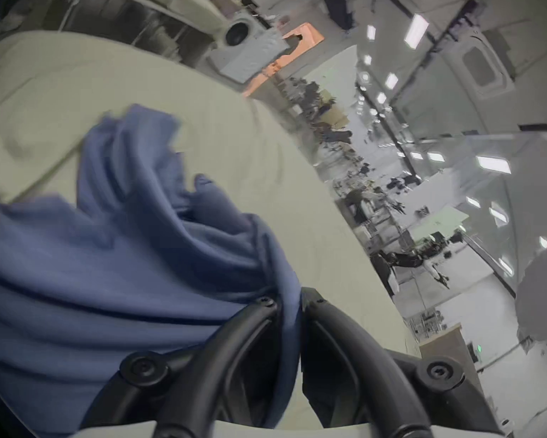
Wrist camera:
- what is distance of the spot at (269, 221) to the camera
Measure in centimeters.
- about 40.6 cm
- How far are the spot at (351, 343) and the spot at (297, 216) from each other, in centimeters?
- about 47.2 cm
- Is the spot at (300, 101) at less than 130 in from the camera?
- no
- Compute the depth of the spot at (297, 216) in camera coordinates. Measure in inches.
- about 20.8 in
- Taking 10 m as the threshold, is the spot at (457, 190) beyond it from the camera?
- no
